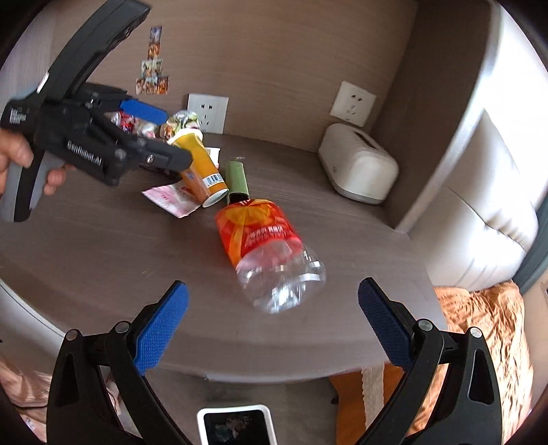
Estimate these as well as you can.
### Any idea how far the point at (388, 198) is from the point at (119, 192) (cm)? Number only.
43.6

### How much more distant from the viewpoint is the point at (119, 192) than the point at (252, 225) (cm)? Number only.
3.9

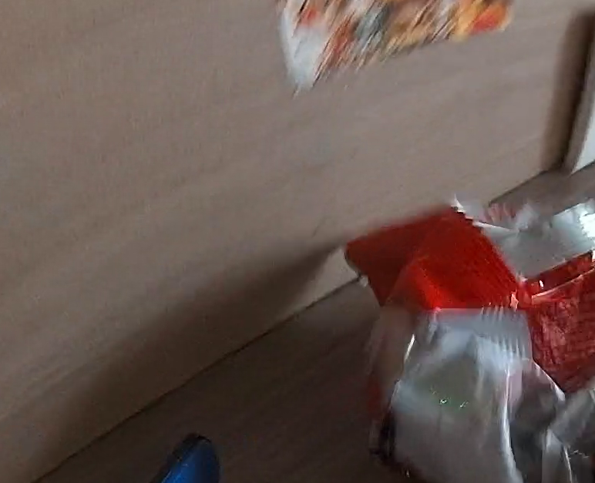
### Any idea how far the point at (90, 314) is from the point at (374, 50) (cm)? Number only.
10.1

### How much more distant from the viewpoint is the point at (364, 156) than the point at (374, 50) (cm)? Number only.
2.0

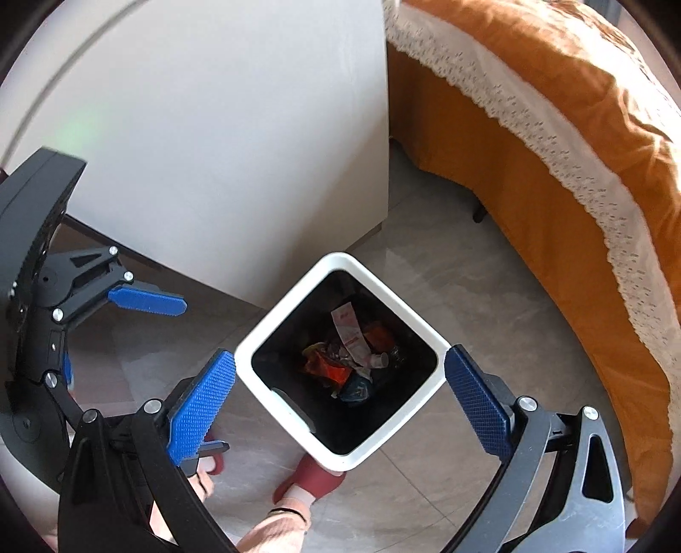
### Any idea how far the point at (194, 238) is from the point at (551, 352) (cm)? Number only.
78.1

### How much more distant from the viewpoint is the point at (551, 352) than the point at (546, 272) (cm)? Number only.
8.8

